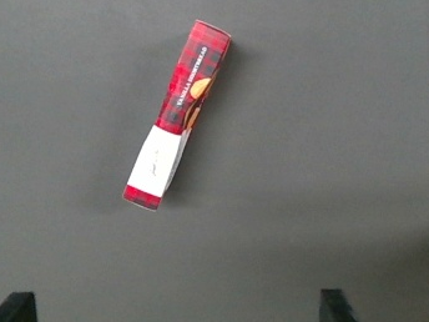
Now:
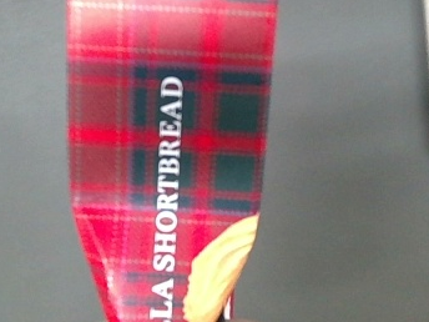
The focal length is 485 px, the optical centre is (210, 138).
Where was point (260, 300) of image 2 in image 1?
[298, 185]
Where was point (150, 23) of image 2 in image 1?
moved
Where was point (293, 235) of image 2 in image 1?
[331, 132]
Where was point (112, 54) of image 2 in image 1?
moved
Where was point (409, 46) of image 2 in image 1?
out of view
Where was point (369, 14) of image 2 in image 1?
out of view
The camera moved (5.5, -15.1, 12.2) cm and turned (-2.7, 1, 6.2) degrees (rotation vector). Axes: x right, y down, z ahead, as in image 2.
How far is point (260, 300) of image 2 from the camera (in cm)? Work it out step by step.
Same point in image 1: (298, 185)
Lens distortion: small
With the camera's turn undone = (298, 185) rotated by (2.7, -1, -6.2) degrees = (292, 153)
Parallax in y = 153 - 300 = -147 px
Pixels from centre = 153 - 138 = 15 px
Depth = (focal length * move down - pixels from centre * move ahead) / parallax = (485 * (-15.1) - 15 * 12.2) / (-147) = (-7323.5 - 183) / (-147) = -7506.5 / (-147) = 51.1 cm
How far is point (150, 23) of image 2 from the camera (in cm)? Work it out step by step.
Same point in image 1: it moved, so can't triangulate
Depth ≈ 8.7 cm
